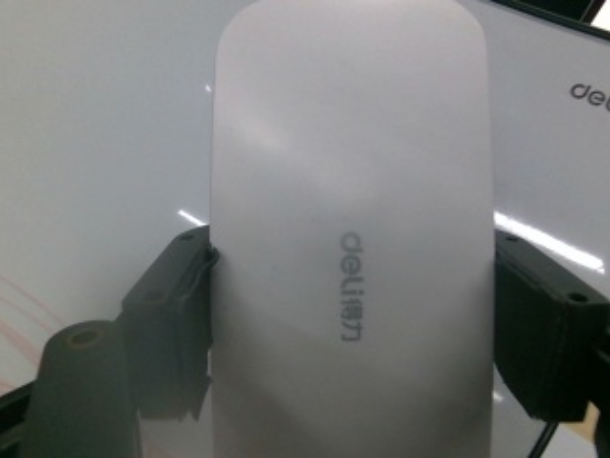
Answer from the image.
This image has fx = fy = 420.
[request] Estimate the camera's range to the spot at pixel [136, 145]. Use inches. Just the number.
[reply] 7.5
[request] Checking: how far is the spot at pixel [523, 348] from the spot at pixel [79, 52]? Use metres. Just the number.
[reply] 0.228
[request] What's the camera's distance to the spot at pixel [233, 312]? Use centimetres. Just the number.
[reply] 8.6
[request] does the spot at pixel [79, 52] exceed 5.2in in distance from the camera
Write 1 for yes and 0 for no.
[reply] 1
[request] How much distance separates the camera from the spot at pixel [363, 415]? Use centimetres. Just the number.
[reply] 8.4
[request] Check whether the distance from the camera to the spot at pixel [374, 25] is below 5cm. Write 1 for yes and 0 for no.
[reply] 0
